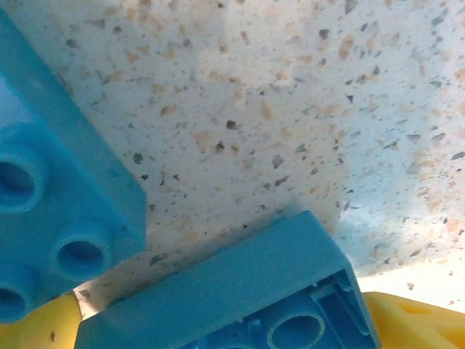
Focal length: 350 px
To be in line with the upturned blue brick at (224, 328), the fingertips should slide 0.1 in right.
